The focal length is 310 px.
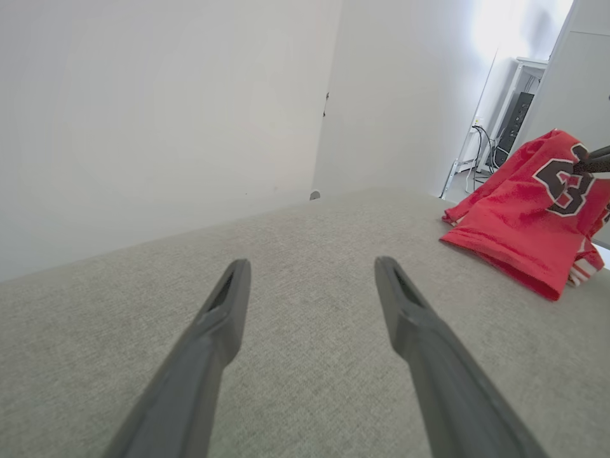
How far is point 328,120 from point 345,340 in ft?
1.63

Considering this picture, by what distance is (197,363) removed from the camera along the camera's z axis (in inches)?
2.64

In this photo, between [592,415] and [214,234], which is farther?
[214,234]

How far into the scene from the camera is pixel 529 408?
0.17 m

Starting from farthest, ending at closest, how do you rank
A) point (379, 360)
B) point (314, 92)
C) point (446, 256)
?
point (314, 92) > point (446, 256) > point (379, 360)

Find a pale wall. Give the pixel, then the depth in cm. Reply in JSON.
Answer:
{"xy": [131, 128], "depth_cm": 36.5}

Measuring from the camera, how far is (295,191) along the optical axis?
61.6 cm

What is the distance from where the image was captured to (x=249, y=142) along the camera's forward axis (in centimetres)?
49.2

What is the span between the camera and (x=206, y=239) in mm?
313

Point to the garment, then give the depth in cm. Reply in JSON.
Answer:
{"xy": [535, 217], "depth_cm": 34.7}

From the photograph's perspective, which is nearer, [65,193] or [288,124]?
[65,193]

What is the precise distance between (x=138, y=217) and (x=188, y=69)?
0.20 meters

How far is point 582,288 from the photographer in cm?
29.6

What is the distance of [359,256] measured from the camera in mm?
300

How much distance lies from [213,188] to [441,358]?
45.7 centimetres

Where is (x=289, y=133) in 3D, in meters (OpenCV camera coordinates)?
(-0.028, -0.170, 0.544)

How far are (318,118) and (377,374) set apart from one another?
1.623 feet

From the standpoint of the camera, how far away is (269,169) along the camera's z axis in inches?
21.45

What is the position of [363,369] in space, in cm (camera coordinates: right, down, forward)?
(3.5, 8.3, 18.7)
